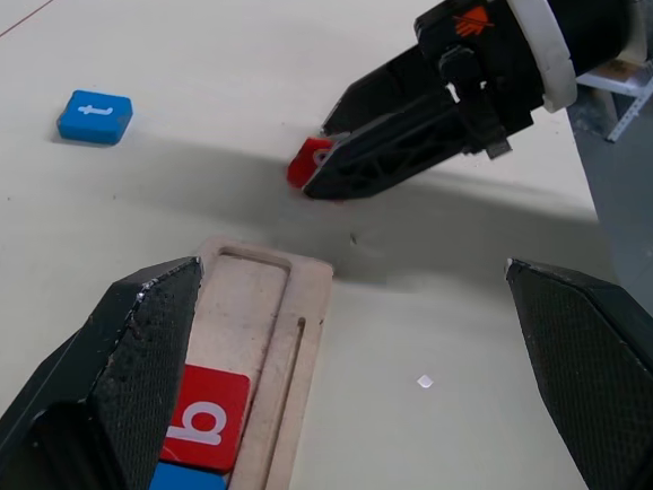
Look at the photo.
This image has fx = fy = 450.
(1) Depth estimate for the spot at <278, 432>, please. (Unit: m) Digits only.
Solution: 0.151
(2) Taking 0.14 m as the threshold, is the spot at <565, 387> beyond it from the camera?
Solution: nope
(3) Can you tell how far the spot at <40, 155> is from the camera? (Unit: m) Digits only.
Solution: 0.213
